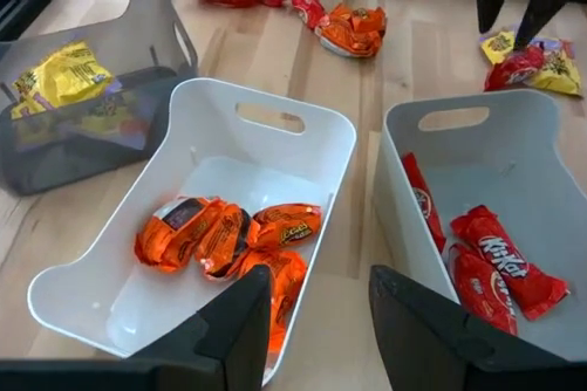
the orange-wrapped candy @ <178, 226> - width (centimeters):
3.6
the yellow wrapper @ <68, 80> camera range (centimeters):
33.8
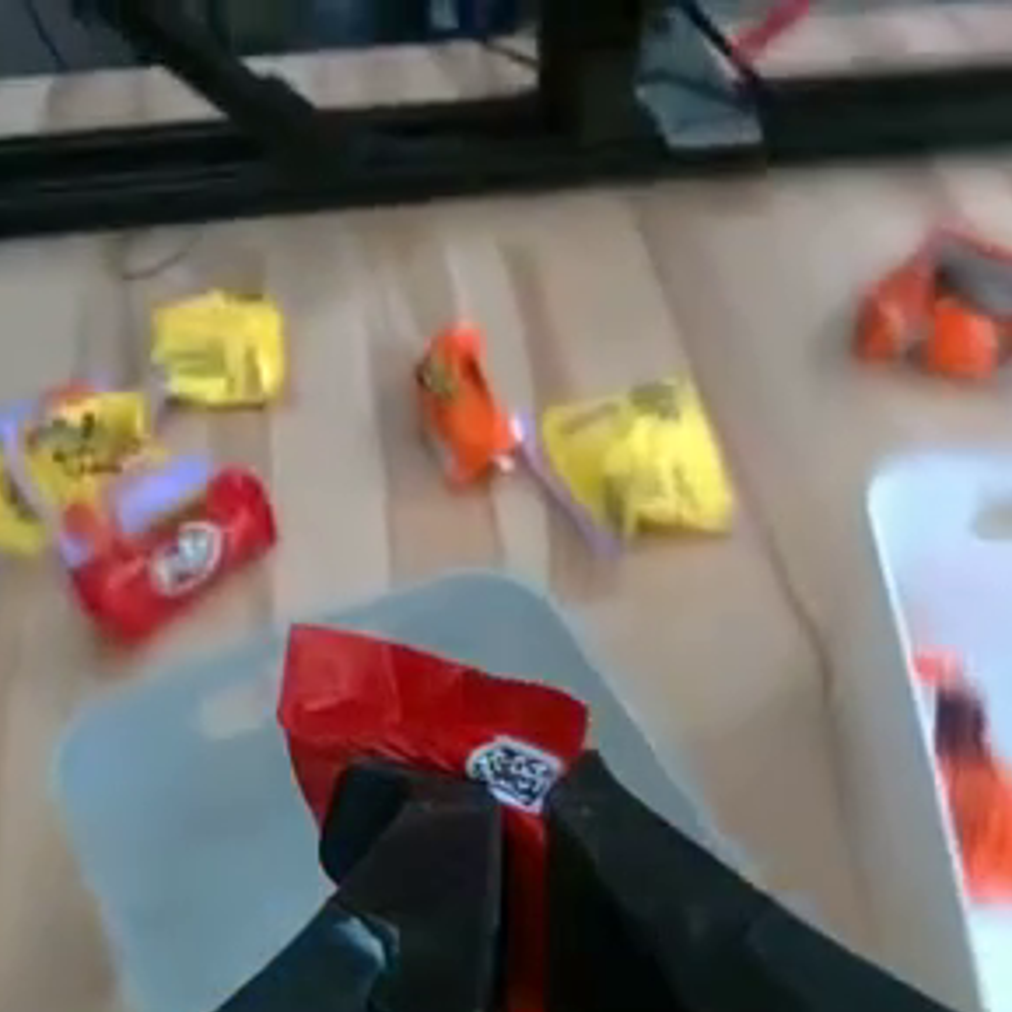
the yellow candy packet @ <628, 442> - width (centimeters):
6.5
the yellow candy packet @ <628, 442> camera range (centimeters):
44.0
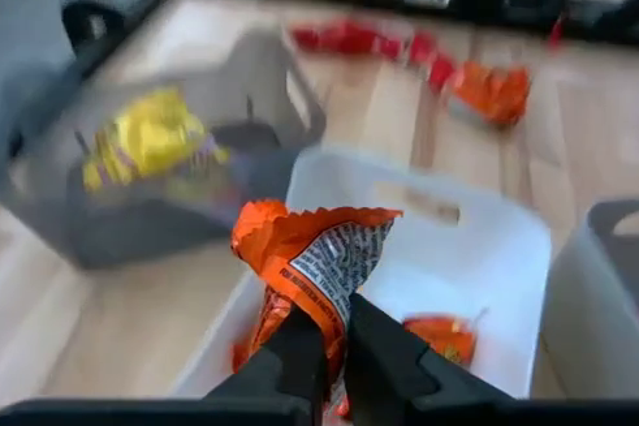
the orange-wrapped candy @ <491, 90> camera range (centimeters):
37.5
